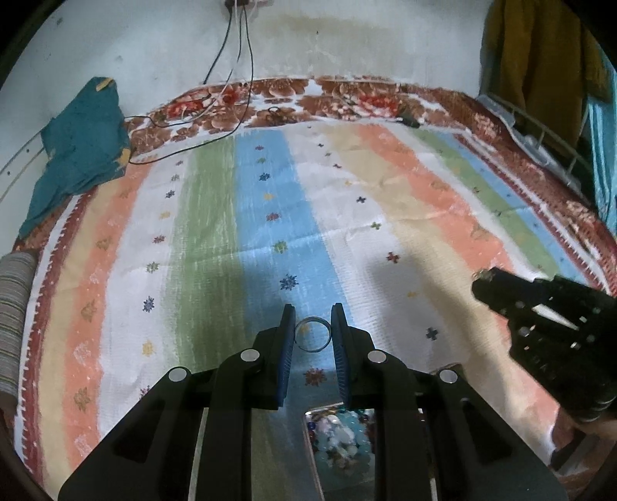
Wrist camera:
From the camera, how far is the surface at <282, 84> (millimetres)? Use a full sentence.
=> The surface at <282, 84> sits 683 mm from the camera.
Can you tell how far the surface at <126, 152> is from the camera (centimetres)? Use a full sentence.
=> The z-distance from the camera to the surface at <126, 152> is 49.6 cm.
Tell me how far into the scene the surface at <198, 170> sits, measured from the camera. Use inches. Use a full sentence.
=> Relative to the camera, the surface at <198, 170> sits at a depth of 17.1 in.
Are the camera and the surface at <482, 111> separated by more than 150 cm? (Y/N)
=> N
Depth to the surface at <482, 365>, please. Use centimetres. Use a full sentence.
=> In camera coordinates, the surface at <482, 365> has a depth of 20.7 cm.
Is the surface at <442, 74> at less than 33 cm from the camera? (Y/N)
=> N
